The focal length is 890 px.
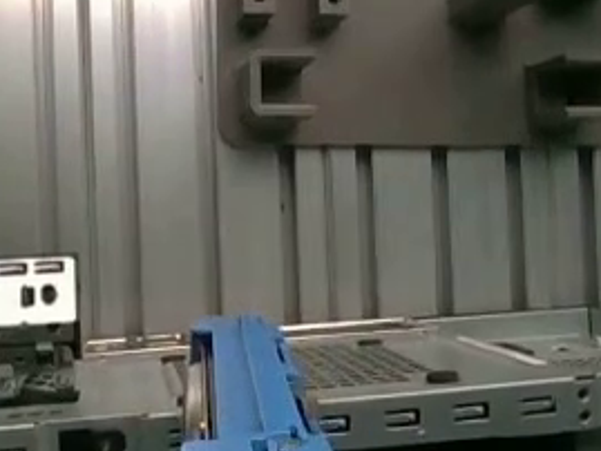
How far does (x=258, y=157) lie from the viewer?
44.5cm

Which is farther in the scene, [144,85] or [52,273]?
[144,85]

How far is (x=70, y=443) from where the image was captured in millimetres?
258

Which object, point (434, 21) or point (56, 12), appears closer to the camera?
point (56, 12)

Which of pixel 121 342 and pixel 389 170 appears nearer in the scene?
pixel 121 342

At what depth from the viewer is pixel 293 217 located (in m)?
0.45

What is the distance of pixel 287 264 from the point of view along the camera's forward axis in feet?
1.48

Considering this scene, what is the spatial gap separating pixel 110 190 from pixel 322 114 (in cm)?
11.2

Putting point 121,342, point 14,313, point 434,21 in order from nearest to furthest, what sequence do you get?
point 14,313 < point 121,342 < point 434,21

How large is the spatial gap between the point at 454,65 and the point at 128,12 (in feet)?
0.55

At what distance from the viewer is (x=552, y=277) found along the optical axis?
47.8cm

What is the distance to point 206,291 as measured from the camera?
1.441 ft

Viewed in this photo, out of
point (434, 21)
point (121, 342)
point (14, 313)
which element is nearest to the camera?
point (14, 313)

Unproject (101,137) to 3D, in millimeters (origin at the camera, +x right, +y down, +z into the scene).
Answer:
(-98, -44, 429)

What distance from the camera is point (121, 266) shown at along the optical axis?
431 mm

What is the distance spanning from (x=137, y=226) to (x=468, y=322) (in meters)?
0.17

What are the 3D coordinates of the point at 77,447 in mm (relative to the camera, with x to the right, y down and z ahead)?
(-66, 66, 258)

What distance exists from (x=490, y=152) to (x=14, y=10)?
0.25 metres

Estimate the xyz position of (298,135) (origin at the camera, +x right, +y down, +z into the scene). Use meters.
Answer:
(-0.002, -0.045, 0.445)

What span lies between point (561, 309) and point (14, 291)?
0.953ft

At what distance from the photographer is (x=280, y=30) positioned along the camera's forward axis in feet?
1.44

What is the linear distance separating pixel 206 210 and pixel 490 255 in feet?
0.49

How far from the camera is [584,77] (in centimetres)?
45.0
